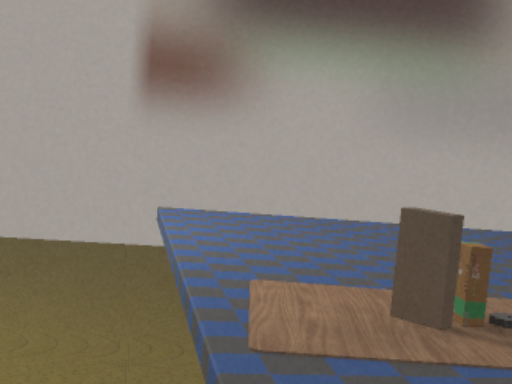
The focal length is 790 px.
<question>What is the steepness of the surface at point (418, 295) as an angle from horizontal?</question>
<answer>around 90 deg</answer>
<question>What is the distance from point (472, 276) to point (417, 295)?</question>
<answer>around 54 millimetres</answer>
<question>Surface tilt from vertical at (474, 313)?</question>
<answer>around 0 deg</answer>
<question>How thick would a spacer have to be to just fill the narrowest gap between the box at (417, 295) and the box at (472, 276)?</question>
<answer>around 17 millimetres</answer>
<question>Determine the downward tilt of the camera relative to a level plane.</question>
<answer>around 4 deg</answer>
